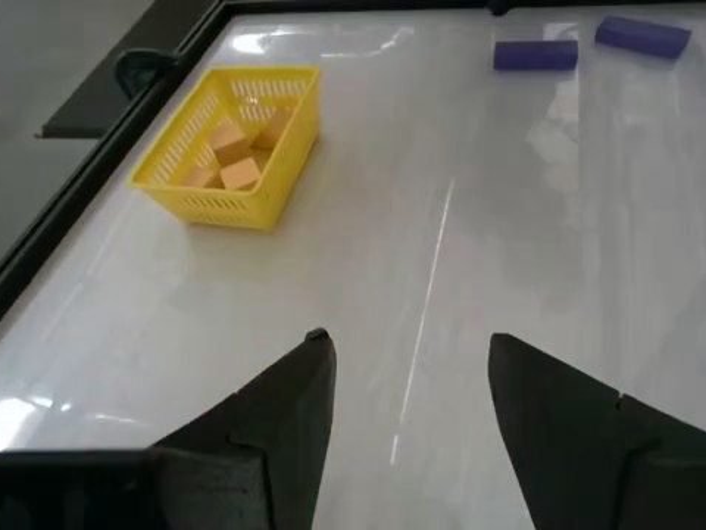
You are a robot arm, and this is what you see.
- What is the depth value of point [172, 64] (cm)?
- 54.8 cm
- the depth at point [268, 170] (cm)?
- 35.4 cm
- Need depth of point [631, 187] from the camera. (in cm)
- 34.9 cm
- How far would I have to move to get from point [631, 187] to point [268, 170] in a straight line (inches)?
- 10.7 in
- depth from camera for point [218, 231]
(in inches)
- 15.9 in
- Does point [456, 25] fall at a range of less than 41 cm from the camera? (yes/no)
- no
